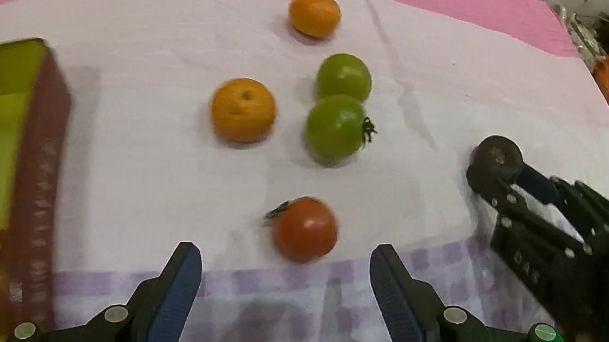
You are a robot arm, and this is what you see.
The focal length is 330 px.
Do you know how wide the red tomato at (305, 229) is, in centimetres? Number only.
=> 3.3
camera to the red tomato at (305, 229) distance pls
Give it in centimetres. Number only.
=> 15.1
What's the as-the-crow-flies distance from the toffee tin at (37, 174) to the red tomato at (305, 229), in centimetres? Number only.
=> 13.4
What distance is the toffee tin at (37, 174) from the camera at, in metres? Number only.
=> 0.129
